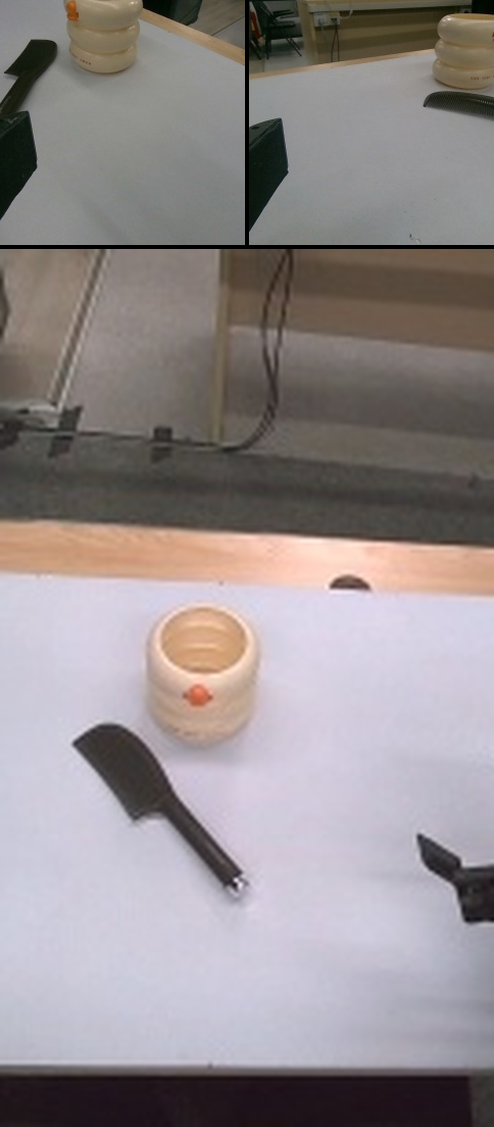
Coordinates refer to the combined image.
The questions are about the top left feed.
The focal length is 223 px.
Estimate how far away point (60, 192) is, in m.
0.20
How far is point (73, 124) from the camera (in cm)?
25.8
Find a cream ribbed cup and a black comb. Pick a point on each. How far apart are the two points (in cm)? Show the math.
Cream ribbed cup: at (104, 34), depth ≈ 28.0 cm
Black comb: at (25, 77), depth ≈ 29.1 cm
Difference in the image plane ≈ 11.8 cm
Depth difference = 29.1 - 28.0 = 1.1 cm
Total distance = √(difference in the image plane² + depth difference²) = √(11.8² + 1.1²) = 11.9 cm
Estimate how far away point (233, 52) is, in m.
0.44
